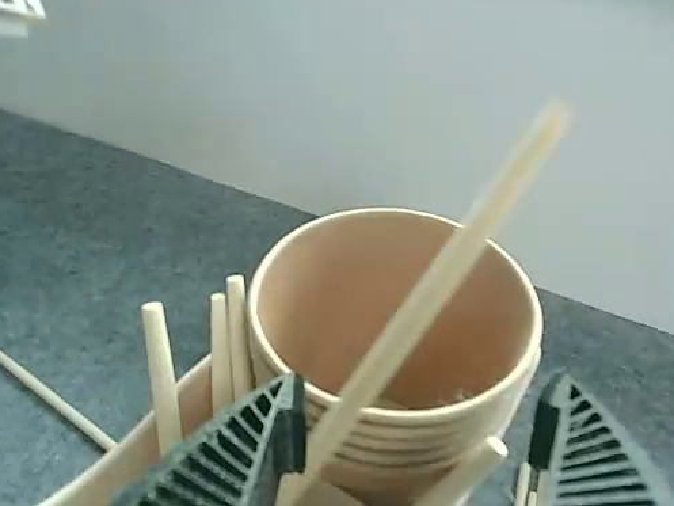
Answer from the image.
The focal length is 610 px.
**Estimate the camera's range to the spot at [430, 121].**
44.6 centimetres

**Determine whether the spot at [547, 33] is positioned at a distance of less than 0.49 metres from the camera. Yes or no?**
Yes

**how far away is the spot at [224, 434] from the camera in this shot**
10.5 centimetres

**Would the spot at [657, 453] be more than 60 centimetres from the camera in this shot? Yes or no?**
No

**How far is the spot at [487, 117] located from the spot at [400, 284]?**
25.7 centimetres

